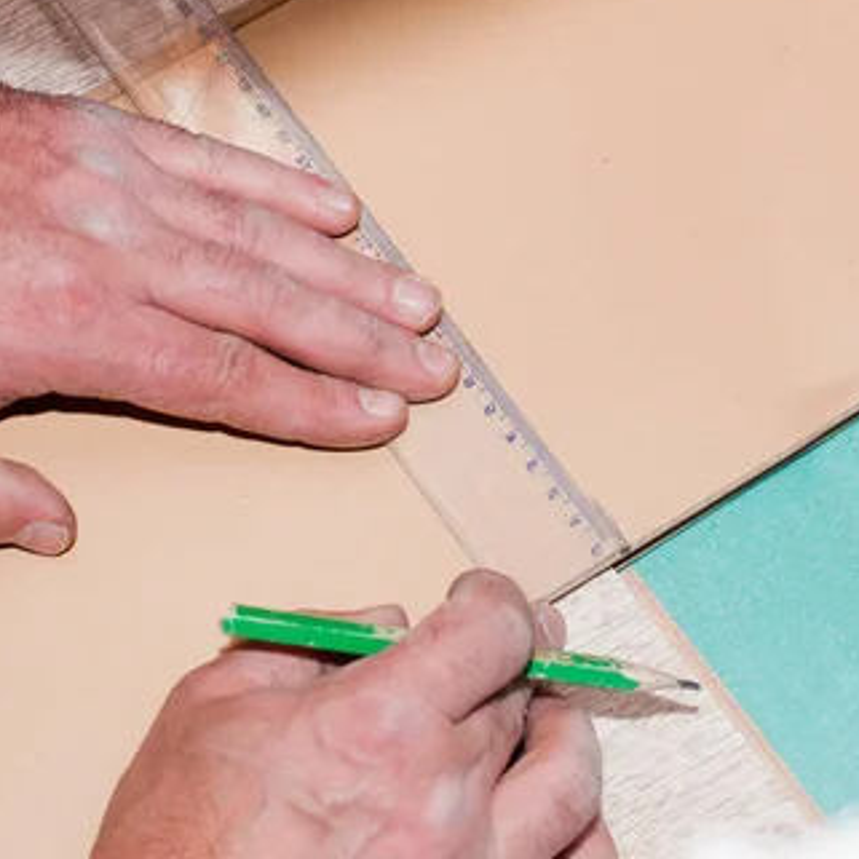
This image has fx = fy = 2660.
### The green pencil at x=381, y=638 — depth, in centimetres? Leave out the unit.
75.3

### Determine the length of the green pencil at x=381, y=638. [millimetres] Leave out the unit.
135

